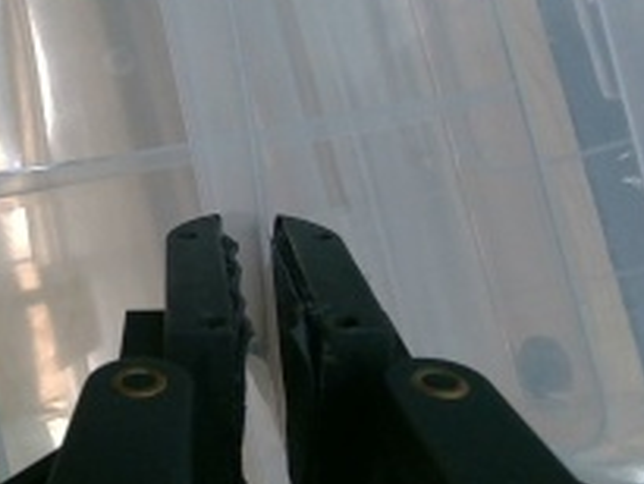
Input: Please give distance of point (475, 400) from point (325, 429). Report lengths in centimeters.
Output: about 1.7 cm
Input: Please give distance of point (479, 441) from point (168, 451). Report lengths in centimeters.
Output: about 2.8 cm
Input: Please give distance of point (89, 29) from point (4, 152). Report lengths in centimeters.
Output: about 6.4 cm
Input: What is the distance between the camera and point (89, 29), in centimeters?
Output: about 27.3 cm
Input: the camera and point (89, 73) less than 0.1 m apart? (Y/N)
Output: N
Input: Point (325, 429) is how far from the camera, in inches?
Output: about 3.1 in
